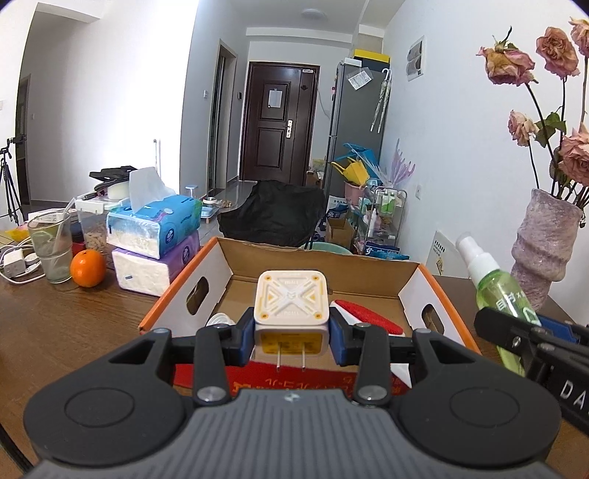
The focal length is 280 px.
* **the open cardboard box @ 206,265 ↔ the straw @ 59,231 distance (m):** 0.274
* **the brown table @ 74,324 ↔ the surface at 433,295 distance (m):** 0.488
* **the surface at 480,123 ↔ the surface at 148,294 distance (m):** 1.353
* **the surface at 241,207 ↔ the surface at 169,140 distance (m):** 1.367
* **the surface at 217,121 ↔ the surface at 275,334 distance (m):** 3.764
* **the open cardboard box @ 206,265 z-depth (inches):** 14.0
